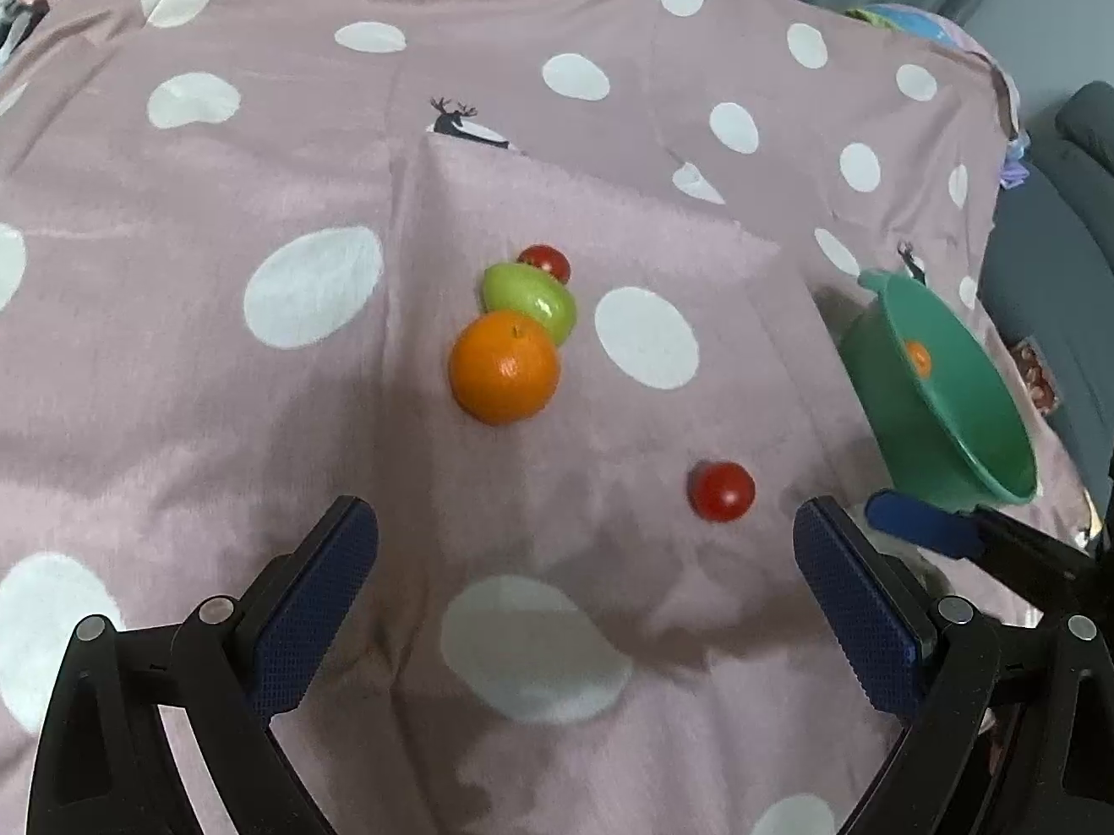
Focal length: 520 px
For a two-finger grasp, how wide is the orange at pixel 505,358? 4 cm
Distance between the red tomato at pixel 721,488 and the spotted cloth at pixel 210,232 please 27 cm
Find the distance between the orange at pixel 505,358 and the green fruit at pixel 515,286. 5 cm
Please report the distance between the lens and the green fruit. 24 cm
